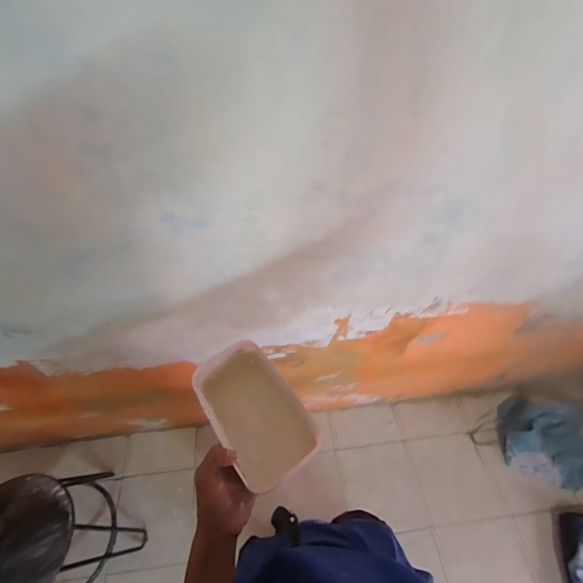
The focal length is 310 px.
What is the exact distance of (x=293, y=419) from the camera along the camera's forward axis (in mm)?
453

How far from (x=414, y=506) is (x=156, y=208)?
57.63 inches

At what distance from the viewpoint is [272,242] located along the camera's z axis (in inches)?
19.48

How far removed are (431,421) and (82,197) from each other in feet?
5.042

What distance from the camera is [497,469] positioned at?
4.226ft

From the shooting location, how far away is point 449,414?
4.649 feet

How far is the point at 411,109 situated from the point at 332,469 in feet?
4.242

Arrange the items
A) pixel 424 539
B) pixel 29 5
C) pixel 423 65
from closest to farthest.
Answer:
pixel 29 5 → pixel 423 65 → pixel 424 539

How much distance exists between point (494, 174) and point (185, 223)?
0.443 metres

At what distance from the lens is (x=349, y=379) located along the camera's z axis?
1142 mm

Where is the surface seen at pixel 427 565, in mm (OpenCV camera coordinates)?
(506, 1025, 1163)

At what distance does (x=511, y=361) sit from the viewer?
1288 mm

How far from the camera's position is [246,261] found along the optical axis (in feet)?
1.735

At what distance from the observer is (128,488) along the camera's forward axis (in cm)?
123.5

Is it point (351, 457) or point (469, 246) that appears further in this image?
point (351, 457)

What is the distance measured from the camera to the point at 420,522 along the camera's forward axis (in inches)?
48.51

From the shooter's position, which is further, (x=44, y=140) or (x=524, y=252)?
(x=524, y=252)

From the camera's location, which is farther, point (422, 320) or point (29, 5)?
point (422, 320)

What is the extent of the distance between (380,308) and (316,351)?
0.905ft

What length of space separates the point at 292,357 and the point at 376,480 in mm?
793

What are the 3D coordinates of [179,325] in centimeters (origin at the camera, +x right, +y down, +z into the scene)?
(-24.9, 7.4, 66.7)

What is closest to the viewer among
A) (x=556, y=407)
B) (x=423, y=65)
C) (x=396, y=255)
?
(x=423, y=65)

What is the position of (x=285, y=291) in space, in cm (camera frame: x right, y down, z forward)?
(-1.3, 0.0, 60.4)
